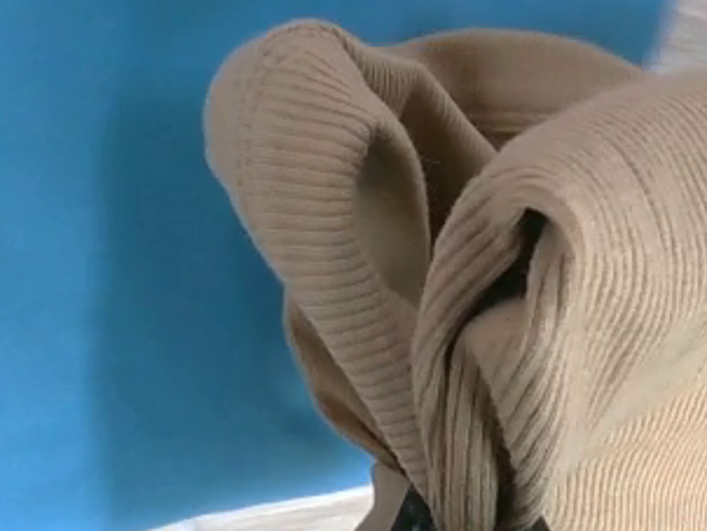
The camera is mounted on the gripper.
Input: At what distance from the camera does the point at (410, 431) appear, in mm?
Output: About 124 millimeters
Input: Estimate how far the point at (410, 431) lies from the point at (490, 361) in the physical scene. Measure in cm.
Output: About 2.0 centimeters
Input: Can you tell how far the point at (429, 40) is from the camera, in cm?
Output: About 21.1 centimeters
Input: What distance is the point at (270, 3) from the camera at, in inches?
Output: About 8.5 inches
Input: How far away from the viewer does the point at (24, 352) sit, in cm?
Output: About 22.3 centimeters
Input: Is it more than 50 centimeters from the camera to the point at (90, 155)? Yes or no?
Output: No
